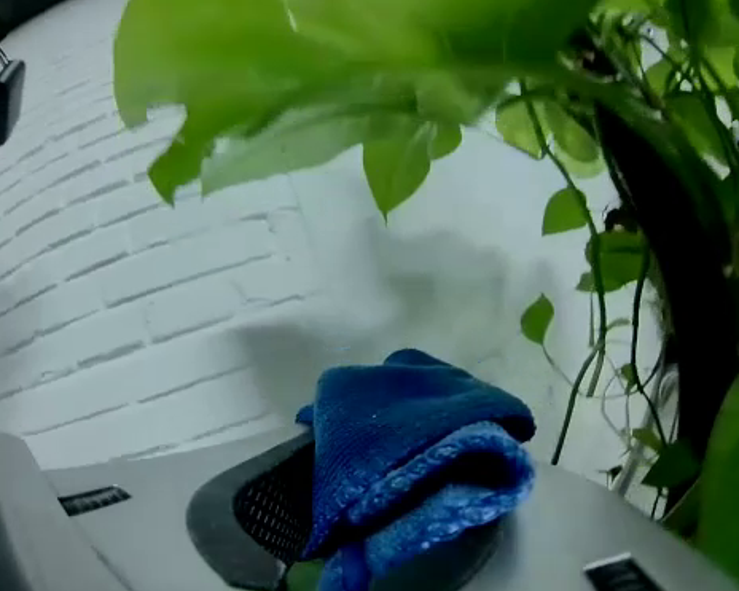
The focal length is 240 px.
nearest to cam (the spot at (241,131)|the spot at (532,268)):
the spot at (241,131)
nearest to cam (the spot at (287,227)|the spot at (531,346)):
the spot at (287,227)
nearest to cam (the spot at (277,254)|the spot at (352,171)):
the spot at (277,254)
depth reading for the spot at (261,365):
29.2 centimeters
